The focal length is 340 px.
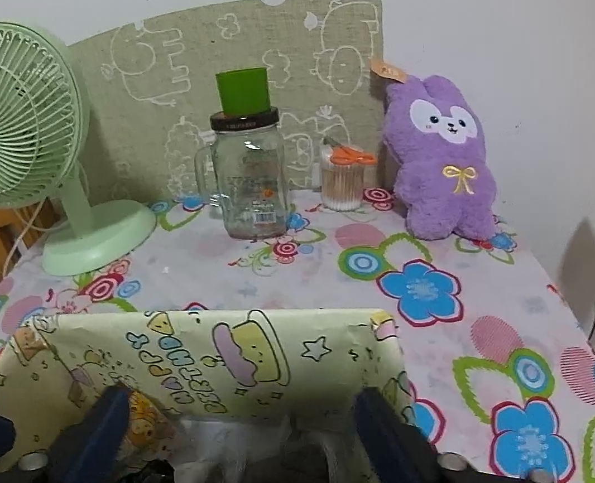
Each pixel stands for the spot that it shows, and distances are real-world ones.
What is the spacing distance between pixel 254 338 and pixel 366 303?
6.52 inches

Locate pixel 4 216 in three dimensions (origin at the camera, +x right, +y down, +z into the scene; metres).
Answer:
(-0.512, -0.072, 0.450)

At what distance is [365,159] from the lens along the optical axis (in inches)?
14.65

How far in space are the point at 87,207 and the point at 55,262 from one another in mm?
83

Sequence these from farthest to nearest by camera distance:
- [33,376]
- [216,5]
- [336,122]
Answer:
[336,122]
[216,5]
[33,376]

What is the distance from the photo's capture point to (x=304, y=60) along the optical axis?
0.412 m

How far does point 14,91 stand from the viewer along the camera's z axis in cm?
20.0

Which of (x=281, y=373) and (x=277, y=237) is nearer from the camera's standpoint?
(x=281, y=373)

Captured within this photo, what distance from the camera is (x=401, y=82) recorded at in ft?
1.302

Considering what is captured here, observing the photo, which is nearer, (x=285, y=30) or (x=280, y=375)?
(x=280, y=375)

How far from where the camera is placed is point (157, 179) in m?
0.489

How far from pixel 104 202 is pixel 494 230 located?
0.572 m

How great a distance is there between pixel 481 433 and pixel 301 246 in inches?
9.95

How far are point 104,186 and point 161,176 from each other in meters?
0.101

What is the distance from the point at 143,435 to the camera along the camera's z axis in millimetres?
141

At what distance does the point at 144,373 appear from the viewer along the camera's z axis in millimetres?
154

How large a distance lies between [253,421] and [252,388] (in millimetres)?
31

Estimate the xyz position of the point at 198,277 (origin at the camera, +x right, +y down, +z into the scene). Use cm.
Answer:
(-9.7, 3.5, 33.0)

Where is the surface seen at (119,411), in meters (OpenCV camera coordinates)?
(-0.054, 0.052, 0.086)

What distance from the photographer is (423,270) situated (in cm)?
32.8

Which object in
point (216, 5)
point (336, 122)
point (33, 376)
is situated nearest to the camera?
point (33, 376)

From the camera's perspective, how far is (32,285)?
334 mm

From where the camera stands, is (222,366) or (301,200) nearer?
(222,366)
